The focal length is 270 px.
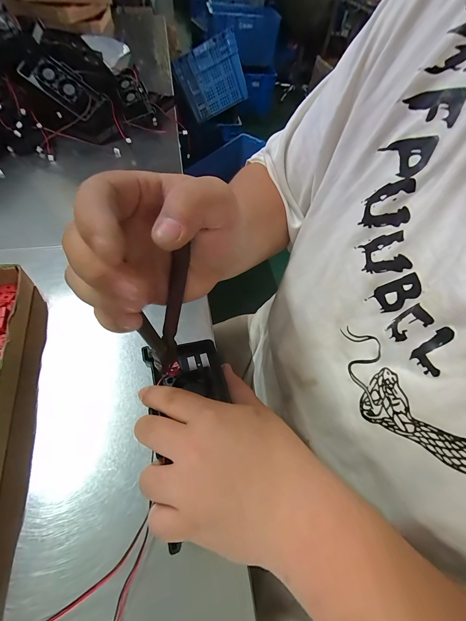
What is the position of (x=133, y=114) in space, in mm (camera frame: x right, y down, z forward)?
(-215, -426, 578)

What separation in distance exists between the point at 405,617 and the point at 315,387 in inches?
6.03

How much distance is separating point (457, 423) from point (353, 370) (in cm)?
8.7

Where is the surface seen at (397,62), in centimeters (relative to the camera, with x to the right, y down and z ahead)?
(11.1, -16.8, 18.0)

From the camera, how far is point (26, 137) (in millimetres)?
490

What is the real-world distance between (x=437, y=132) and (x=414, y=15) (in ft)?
0.258

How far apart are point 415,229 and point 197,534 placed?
23.6 cm

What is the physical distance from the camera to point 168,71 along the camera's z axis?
0.809m

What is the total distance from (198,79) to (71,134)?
1.467 meters

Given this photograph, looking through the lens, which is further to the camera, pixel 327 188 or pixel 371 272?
pixel 327 188

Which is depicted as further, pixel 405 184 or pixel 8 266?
pixel 8 266

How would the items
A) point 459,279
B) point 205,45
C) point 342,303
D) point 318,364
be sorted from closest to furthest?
point 459,279, point 342,303, point 318,364, point 205,45

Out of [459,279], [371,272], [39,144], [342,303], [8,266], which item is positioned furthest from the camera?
[39,144]

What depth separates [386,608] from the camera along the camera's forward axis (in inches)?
5.05

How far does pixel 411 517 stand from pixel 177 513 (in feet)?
0.530

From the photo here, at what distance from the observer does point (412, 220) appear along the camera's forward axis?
0.177 meters

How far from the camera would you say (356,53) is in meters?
0.208

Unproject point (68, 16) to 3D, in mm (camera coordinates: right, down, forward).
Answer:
(-606, -1082, 977)

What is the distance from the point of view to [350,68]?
0.212m

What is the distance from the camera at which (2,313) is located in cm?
28.4

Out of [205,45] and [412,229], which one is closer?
[412,229]

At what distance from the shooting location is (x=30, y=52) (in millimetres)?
496

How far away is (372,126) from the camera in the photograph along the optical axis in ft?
0.653
